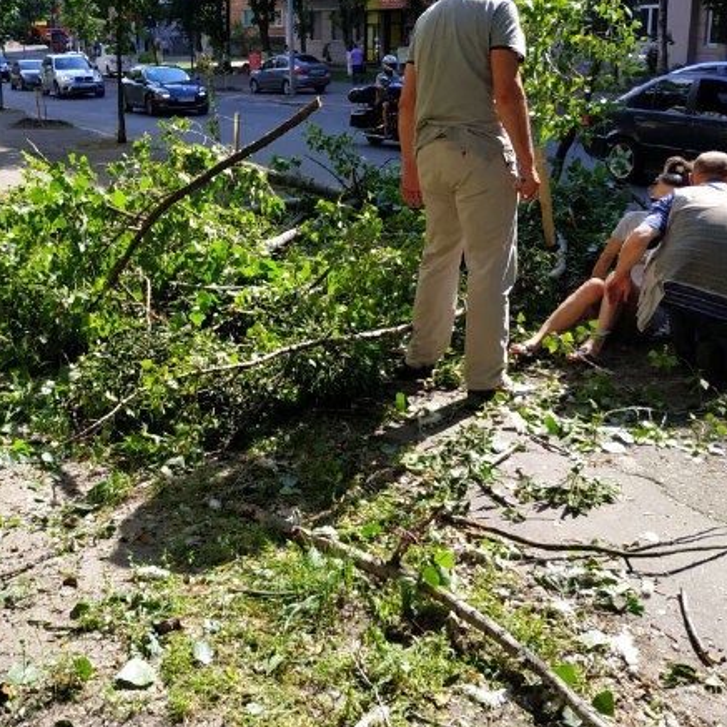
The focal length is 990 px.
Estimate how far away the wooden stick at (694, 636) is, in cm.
311.6
